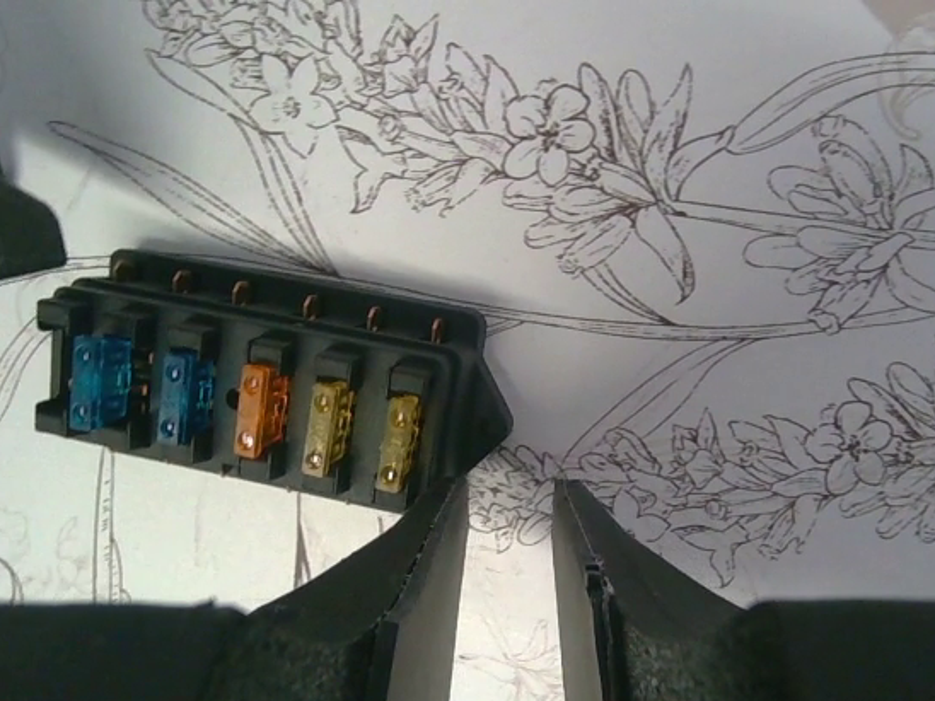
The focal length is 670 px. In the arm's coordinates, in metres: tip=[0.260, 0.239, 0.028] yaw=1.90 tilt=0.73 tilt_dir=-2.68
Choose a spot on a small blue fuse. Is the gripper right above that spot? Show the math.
Small blue fuse: at (101, 357)
Spot straight below the gripper: (506, 472)
Offset right in the picture: about -0.089 m
Offset up in the picture: about 0.030 m
Picture right, in the arm's axes = (cos(yaw), sin(yaw)) = (cos(1.90), sin(1.90)) = (-0.323, 0.946)
Picture up, in the arm's axes = (-sin(yaw), cos(yaw)) = (-0.946, -0.323)
Move = offset right * picture right + offset up * picture up = -0.089 * (-0.323, 0.946) + 0.030 * (-0.946, -0.323) = (0.000, -0.094) m
New position = tip + move = (0.260, 0.239) + (0.000, -0.094) = (0.260, 0.145) m
Distance to move = sqrt(0.000^2 + (-0.094)^2) = 0.094 m
Lined up (within 0.02 m)? 0.094 >= 0.02, so no
